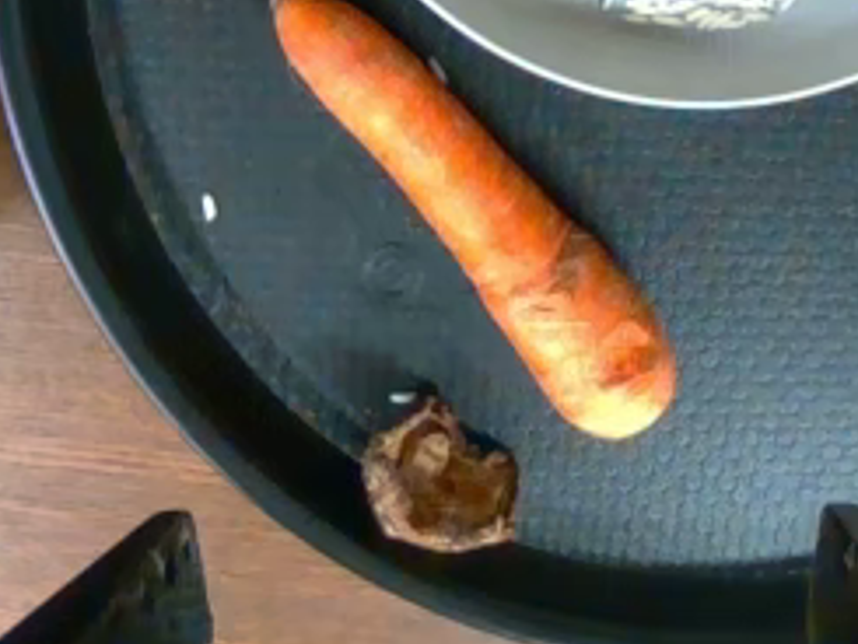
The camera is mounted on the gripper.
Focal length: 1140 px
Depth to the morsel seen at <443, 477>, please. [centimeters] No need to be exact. Around 28 centimeters.
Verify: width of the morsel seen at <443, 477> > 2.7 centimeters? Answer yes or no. Yes.
